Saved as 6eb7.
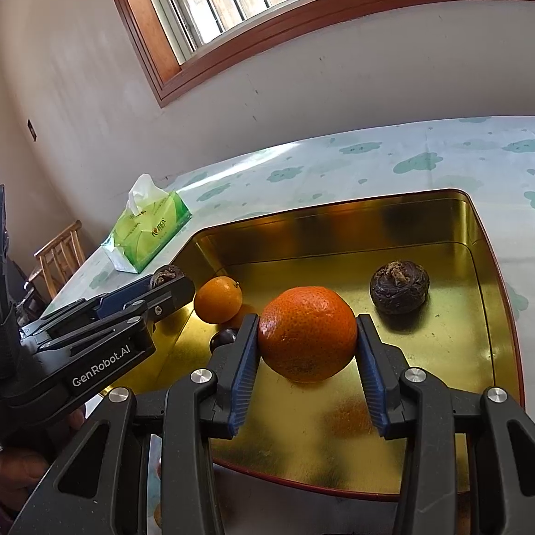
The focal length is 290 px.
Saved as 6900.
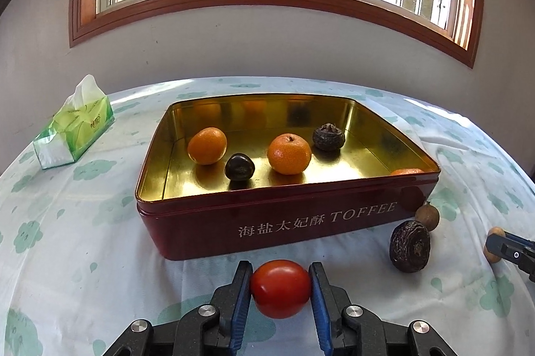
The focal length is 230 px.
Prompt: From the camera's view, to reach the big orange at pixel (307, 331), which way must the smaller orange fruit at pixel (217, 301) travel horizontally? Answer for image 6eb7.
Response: right

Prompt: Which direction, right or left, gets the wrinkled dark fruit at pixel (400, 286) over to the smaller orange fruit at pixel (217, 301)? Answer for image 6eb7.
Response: left

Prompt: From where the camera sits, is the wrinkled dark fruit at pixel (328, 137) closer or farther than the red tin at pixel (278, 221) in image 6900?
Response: farther

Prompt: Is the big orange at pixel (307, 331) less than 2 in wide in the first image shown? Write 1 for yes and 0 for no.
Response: 1

